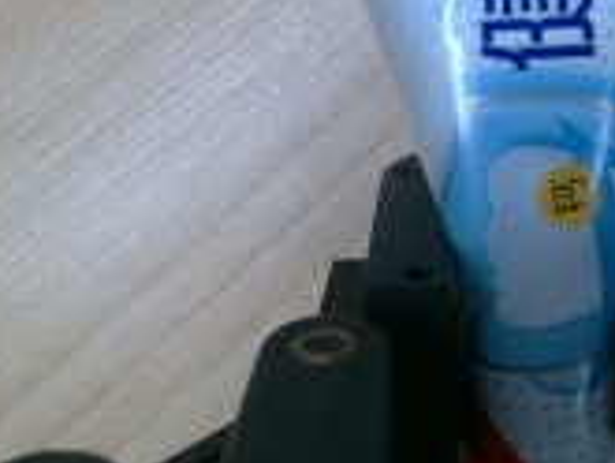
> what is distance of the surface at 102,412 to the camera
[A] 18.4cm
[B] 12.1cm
[A]
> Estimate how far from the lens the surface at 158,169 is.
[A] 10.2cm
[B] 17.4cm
[B]
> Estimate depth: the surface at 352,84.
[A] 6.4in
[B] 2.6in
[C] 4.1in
[A]
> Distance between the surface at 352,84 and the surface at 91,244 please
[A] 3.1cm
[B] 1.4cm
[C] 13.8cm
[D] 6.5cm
[D]
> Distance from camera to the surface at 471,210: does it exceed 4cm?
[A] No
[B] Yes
[B]
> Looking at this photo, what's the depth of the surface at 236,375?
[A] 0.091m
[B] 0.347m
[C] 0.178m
[C]
